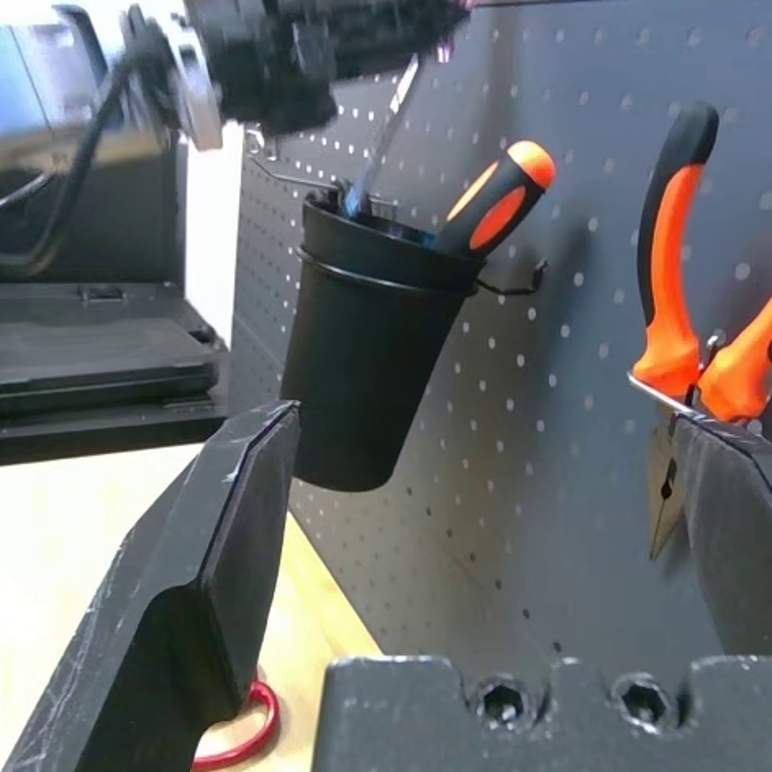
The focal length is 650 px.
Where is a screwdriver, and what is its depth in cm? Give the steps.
Pixel: (507, 189)
Edges: (450, 253), (544, 151)
Apparent size = √((544 - 450)² + (253 - 151)²) = 139 px
Real size ≈ 5.5 cm
Depth = focal length × real size / apparent size = 650 × 5.5 / 139 = 25.7 cm
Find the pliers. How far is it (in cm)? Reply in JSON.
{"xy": [730, 386], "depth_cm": 20.3}
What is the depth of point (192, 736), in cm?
8.7
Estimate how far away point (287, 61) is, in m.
0.266
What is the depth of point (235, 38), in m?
0.255
